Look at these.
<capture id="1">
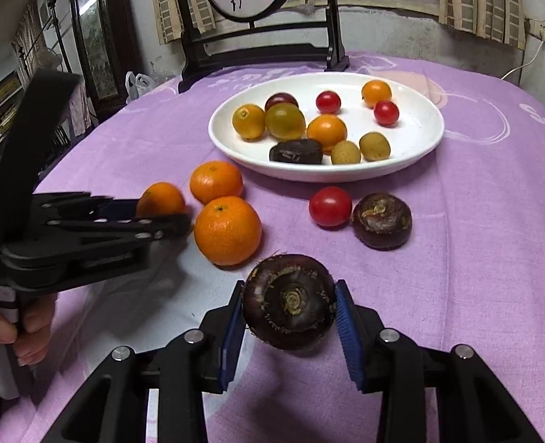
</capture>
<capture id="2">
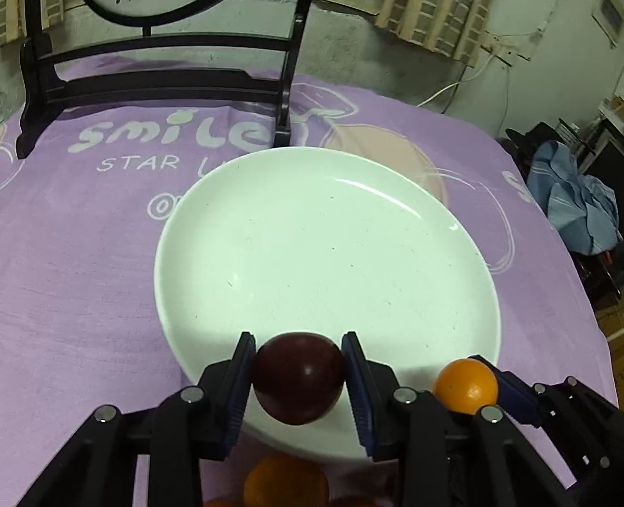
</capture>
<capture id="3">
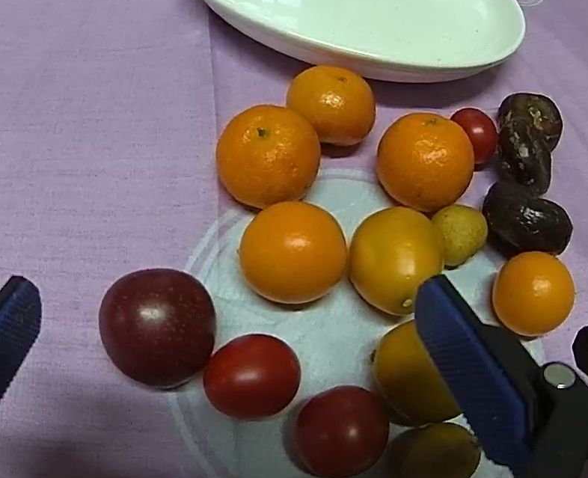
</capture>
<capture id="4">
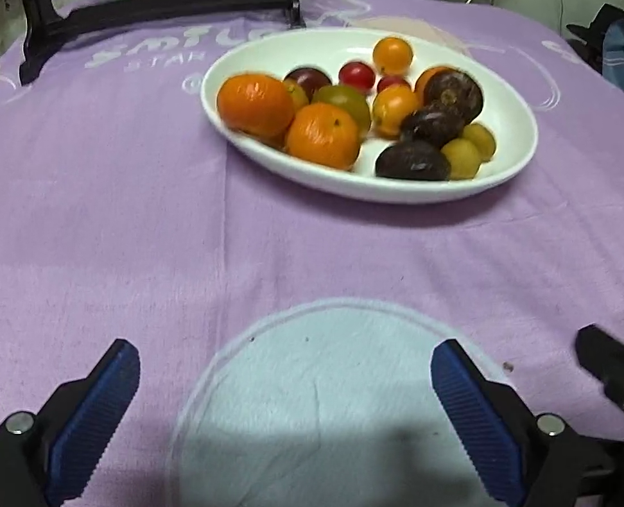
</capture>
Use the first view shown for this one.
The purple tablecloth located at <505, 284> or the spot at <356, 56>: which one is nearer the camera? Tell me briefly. It looks like the purple tablecloth located at <505, 284> is nearer.
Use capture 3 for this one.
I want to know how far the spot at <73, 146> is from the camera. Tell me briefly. Maybe 19.8 cm.
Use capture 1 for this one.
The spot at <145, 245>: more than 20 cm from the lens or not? No
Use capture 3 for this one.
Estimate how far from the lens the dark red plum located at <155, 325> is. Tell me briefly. The dark red plum located at <155, 325> sits about 13.1 cm away.
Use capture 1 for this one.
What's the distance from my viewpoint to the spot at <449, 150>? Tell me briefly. It's 21.0 cm away.
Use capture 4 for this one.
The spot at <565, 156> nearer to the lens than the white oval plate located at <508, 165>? No
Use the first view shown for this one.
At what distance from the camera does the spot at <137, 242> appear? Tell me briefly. Somewhere near 12.0 cm.
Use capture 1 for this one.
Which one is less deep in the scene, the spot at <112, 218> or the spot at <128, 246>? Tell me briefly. It looks like the spot at <128, 246> is nearer.
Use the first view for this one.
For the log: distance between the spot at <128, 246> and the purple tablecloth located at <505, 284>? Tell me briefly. ~22.6 cm
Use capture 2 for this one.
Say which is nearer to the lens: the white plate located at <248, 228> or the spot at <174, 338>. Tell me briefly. Closer: the spot at <174, 338>
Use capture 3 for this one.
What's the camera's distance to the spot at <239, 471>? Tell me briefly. Close to 14.0 cm.
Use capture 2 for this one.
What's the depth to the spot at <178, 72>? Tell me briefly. Maybe 27.6 cm.
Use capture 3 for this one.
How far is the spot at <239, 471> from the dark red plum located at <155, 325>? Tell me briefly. Just about 5.9 cm.
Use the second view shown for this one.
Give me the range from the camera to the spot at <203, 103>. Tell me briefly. Roughly 32.4 cm from the viewpoint.
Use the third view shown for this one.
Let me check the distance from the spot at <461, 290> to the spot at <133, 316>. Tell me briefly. I'd say 13.5 cm.
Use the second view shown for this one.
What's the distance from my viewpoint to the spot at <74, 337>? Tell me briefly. Depth: 14.1 cm.
